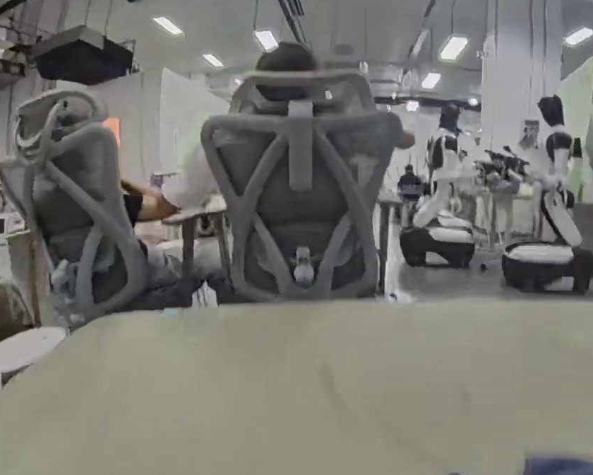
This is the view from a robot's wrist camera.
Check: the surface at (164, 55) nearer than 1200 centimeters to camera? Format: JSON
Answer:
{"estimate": true}
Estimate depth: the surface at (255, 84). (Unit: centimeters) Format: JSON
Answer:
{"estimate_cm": 100.4}
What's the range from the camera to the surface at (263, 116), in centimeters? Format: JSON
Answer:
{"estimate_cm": 98.0}
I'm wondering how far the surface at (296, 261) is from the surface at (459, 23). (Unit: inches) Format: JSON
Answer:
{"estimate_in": 271.7}
